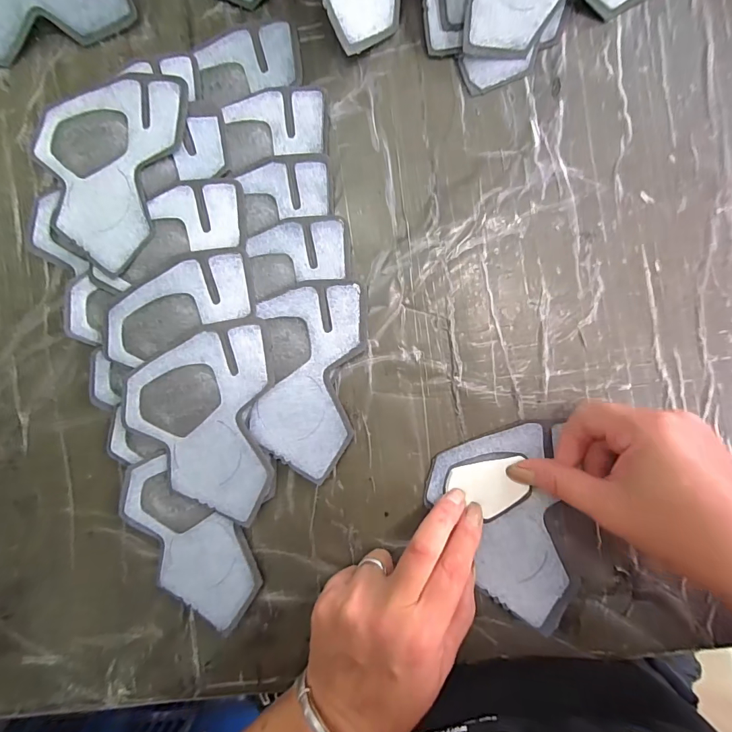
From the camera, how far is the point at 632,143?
0.872 feet

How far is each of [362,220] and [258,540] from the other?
0.765 feet

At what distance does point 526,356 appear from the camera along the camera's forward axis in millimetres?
270

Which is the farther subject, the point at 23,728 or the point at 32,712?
the point at 23,728

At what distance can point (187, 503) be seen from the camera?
0.907 feet

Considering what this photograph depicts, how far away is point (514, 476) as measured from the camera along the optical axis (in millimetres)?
262

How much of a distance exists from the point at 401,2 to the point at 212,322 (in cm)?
24.9

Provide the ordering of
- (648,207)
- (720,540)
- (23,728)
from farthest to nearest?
(23,728), (648,207), (720,540)

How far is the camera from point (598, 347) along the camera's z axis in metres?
0.268

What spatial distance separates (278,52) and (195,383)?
234mm

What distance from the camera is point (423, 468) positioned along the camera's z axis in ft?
0.896

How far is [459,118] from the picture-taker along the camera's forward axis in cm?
27.2

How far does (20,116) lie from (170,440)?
0.869 ft

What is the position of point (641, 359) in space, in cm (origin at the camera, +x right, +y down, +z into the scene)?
(18.2, -0.4, 26.6)

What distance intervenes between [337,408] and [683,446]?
19.4 cm

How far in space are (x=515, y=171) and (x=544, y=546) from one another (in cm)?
24.9

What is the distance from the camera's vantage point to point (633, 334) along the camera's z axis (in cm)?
26.7

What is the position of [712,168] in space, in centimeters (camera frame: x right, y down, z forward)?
(22.6, -12.9, 26.2)

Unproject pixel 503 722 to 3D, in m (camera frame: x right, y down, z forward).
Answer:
(0.072, 0.186, 0.209)

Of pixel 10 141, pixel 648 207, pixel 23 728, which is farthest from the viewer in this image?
pixel 23 728

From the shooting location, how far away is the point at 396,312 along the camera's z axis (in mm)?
276

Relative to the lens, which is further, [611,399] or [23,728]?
[23,728]
